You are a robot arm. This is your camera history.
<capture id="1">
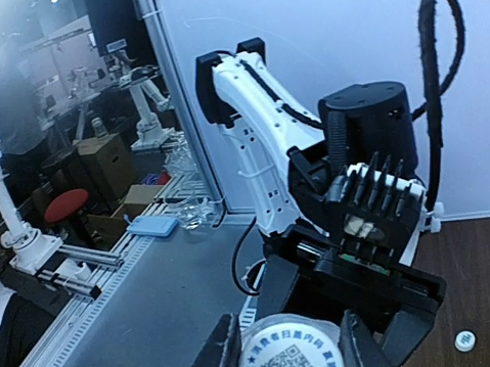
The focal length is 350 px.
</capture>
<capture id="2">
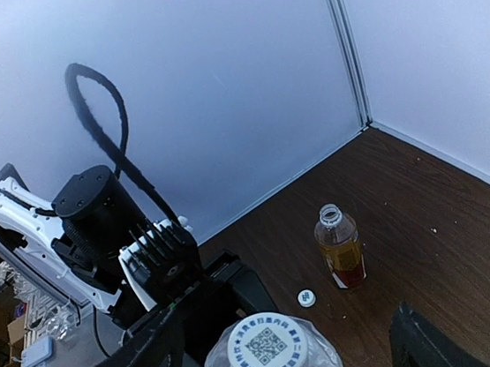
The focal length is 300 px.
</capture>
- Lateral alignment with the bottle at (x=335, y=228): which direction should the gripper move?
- right
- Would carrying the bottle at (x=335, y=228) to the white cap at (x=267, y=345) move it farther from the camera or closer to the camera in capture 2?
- closer
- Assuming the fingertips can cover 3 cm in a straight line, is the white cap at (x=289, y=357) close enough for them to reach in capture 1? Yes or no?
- yes
